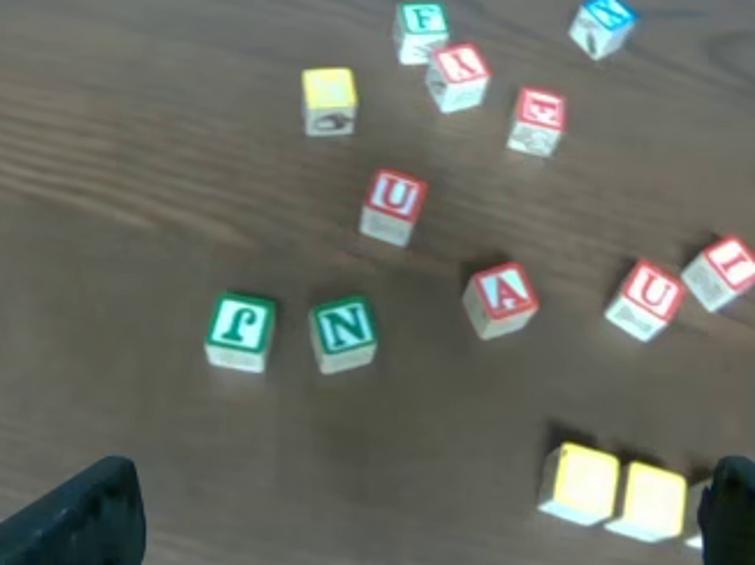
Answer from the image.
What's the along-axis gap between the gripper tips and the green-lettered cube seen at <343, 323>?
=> Approx. 264 mm
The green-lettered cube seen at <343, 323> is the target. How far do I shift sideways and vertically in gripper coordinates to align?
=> 39 mm left; 144 mm down
